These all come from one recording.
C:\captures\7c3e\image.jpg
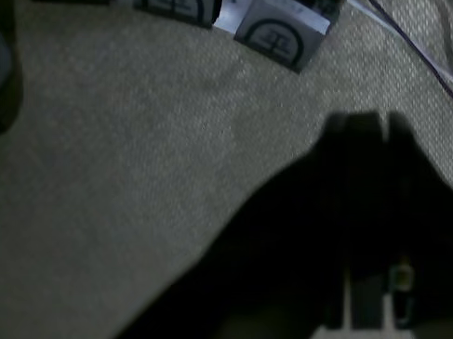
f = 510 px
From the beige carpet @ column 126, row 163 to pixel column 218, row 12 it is 11.4 inches.
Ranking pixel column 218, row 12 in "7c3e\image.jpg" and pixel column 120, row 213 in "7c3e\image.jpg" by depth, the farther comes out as pixel column 120, row 213 in "7c3e\image.jpg".
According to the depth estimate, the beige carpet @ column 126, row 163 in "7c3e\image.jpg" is 31.5 inches from the camera.
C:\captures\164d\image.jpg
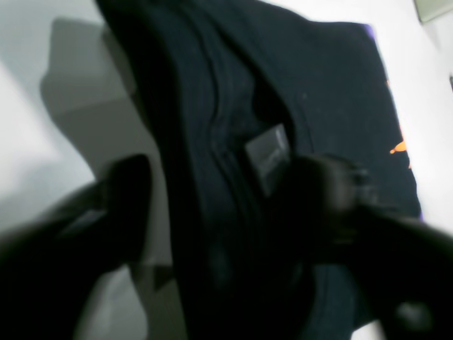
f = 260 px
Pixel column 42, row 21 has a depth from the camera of 4.5 inches.
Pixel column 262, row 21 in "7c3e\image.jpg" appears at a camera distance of 23.6 inches.
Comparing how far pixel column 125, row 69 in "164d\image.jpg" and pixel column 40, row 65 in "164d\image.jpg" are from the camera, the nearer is pixel column 40, row 65 in "164d\image.jpg".
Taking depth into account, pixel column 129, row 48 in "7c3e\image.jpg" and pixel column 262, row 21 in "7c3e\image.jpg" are 7.1 inches apart.
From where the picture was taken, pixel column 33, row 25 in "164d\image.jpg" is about 4.4 inches away.
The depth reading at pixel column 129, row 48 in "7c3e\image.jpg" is 26.8 inches.
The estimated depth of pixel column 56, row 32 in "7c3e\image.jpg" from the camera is 27.2 inches.
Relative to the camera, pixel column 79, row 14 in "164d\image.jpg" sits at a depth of 4.9 inches.
